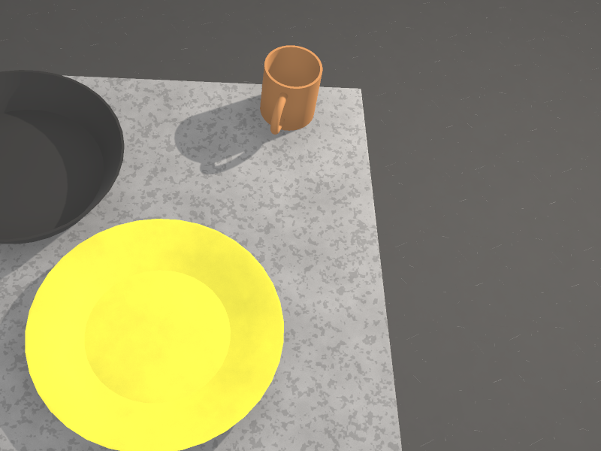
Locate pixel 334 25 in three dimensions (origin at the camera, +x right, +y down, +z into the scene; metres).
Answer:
(0.100, -0.584, 2.241)

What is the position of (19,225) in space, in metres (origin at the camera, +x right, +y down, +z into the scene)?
(-0.313, 0.000, 0.852)

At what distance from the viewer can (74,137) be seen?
3.029 ft

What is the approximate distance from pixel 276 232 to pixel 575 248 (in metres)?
1.254

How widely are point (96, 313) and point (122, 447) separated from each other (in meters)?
0.153

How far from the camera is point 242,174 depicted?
3.044 ft

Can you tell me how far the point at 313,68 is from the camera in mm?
952

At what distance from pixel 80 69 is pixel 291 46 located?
1.260 m

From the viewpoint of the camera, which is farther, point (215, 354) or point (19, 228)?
point (19, 228)

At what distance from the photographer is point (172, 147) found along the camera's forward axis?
3.074ft

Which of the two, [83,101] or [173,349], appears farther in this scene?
[83,101]

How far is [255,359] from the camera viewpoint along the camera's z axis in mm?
788

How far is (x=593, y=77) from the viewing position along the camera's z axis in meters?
2.247

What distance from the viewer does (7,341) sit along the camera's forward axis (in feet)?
2.570

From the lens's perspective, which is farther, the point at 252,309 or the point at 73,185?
the point at 73,185

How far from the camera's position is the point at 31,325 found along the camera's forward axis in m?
0.772

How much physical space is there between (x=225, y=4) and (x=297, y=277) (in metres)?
1.563

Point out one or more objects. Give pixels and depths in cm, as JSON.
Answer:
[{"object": "mug", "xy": [288, 98], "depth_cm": 92.1}]
